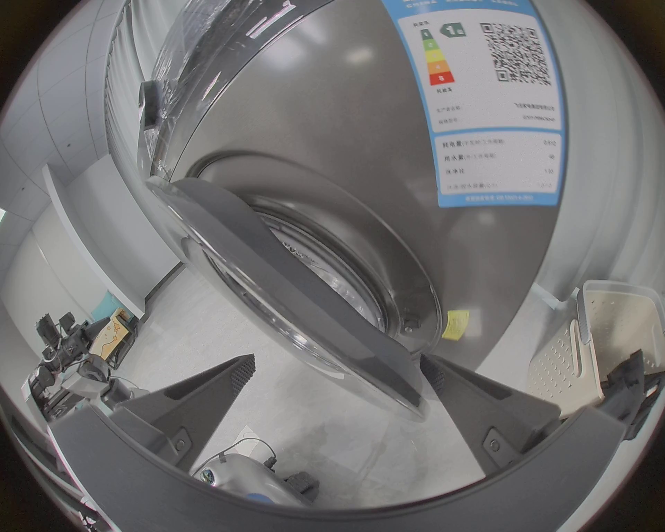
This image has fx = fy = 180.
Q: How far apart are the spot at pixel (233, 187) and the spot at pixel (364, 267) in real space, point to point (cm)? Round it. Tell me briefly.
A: Best guess: 15 cm.
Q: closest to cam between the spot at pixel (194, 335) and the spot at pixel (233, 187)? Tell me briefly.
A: The spot at pixel (233, 187), I think.
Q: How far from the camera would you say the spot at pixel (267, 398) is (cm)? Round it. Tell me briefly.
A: I'd estimate 61 cm.
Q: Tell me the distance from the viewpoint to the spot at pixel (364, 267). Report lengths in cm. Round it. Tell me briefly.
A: Depth: 16 cm.
